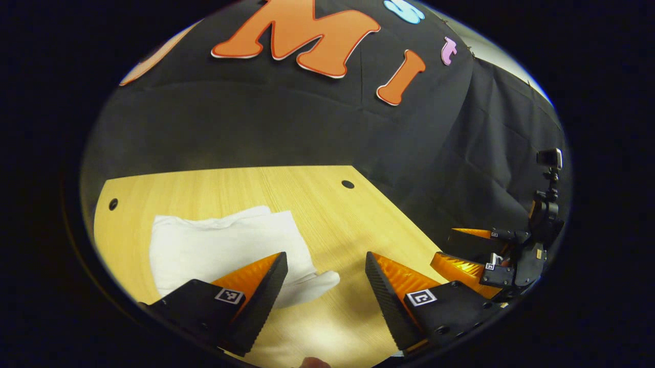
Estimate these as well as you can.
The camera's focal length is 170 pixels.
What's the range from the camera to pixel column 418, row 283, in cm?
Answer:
Roughly 7.5 cm.
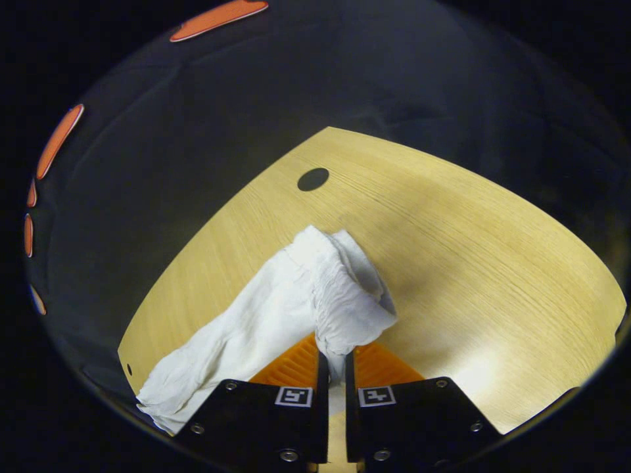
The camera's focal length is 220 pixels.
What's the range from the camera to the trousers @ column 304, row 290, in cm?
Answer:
Roughly 19.9 cm.
